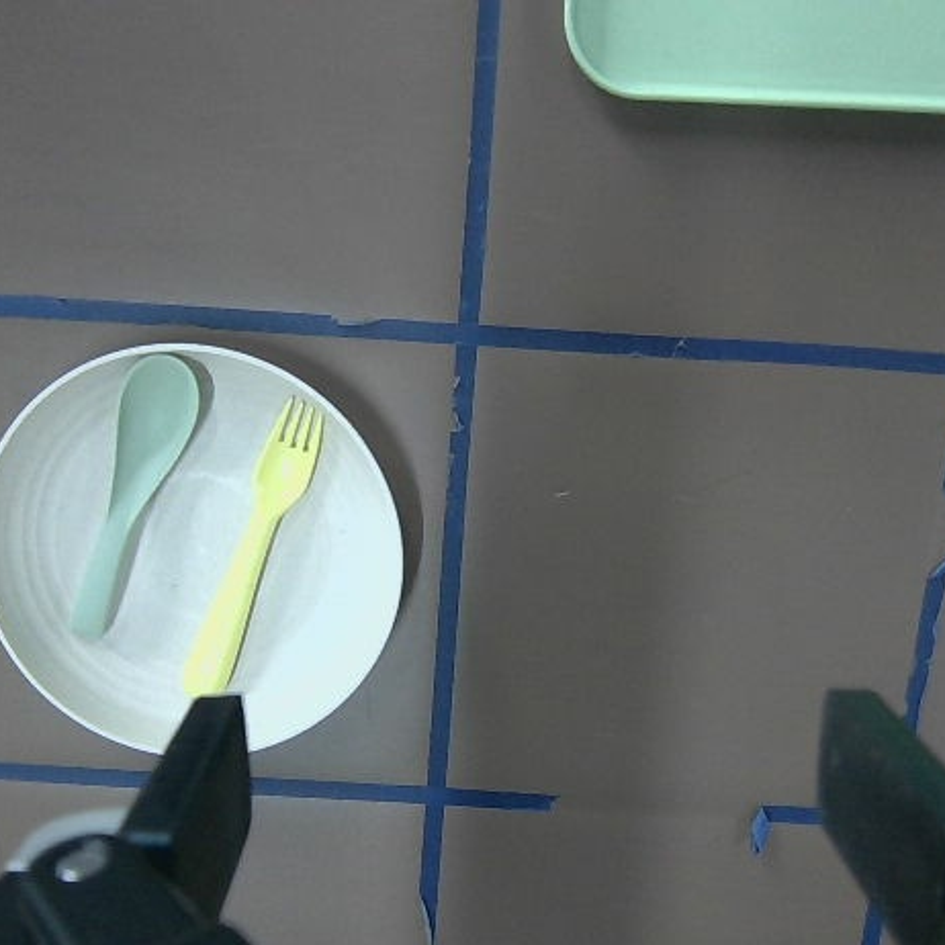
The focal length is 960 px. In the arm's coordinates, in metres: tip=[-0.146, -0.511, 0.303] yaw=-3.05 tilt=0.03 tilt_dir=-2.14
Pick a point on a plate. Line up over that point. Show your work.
Plate: at (334, 573)
Going straight down, the gripper lands at: (488, 454)
Offset right in the image ~ -0.076 m
Offset up in the image ~ -0.058 m
Image right, in the arm's axes = (cos(yaw), sin(yaw)) = (cos(-3.05), sin(-3.05)) = (-0.996, -0.091)
Image up, in the arm's axes = (-sin(yaw), cos(yaw)) = (0.091, -0.996)
Move = offset right * image right + offset up * image up = -0.076 * (-0.996, -0.091) + (-0.058) * (0.091, -0.996) = (0.070, 0.065) m
New position = tip + move = (-0.146, -0.511) + (0.070, 0.065) = (-0.076, -0.446) m
Length of the move = sqrt(0.070**2 + 0.065**2) = 0.096 m
Lined up already (within 0.02 m)? 0.096 >= 0.02, so no
